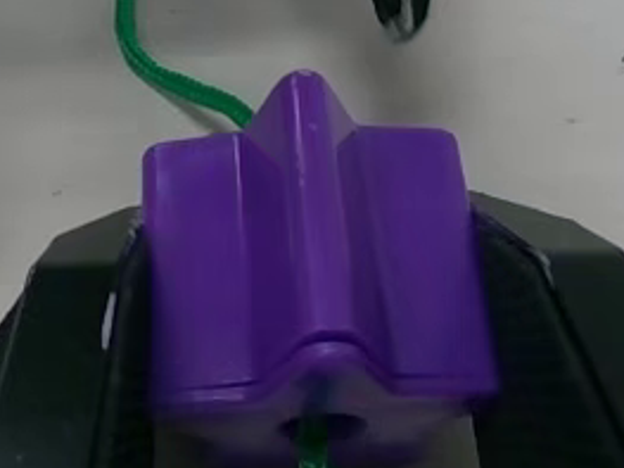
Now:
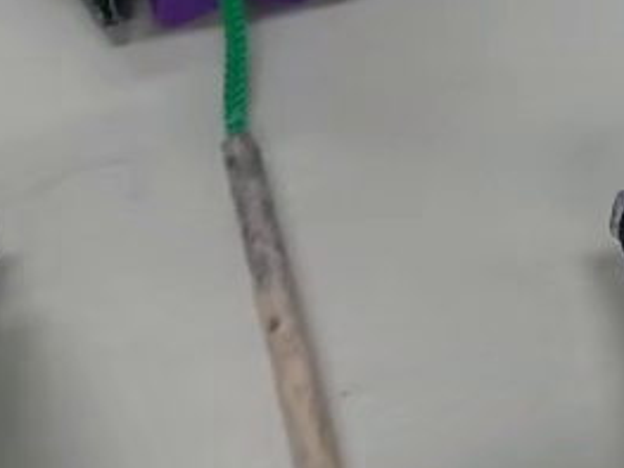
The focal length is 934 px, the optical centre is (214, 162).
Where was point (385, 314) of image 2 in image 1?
out of view
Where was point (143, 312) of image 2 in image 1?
out of view
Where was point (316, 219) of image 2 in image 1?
out of view
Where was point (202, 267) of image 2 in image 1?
out of view
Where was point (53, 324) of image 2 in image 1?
out of view
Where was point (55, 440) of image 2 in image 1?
out of view
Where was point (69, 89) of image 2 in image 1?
out of view
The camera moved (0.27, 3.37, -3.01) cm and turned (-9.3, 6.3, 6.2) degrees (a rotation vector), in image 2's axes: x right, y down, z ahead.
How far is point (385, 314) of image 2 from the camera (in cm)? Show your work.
Match in image 1: out of view, so can't triangulate
Estimated depth ≈ 10.6 cm
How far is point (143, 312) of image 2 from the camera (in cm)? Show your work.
Match in image 1: out of view, so can't triangulate
Estimated depth ≈ 10.6 cm
